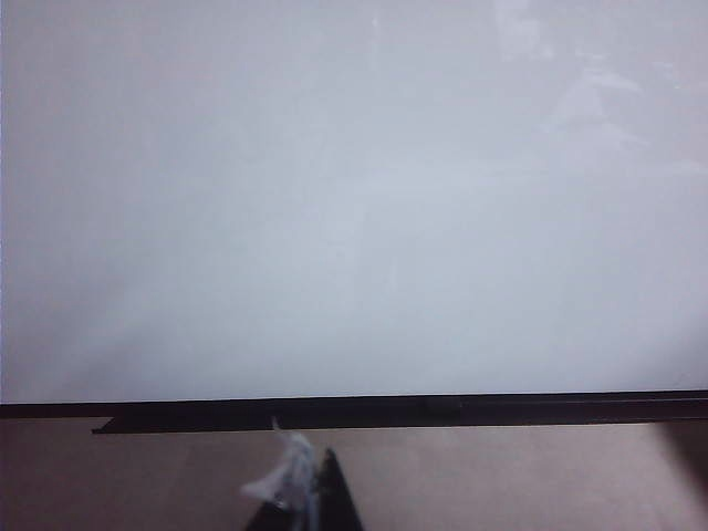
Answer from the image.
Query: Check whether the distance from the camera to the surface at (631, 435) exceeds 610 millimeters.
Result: No.
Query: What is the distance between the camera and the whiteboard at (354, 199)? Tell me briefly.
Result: Somewhere near 406 millimeters.
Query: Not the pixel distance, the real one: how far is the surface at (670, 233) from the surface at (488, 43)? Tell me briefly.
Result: Best guess: 217 millimeters.
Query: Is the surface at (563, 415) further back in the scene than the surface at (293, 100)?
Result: Yes.
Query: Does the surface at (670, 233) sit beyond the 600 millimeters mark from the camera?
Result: No.
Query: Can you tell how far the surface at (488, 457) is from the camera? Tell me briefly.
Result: Somewhere near 418 millimeters.
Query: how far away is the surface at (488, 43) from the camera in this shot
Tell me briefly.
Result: Roughly 361 millimeters.
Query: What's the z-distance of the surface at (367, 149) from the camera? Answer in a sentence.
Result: It's 391 millimeters away.
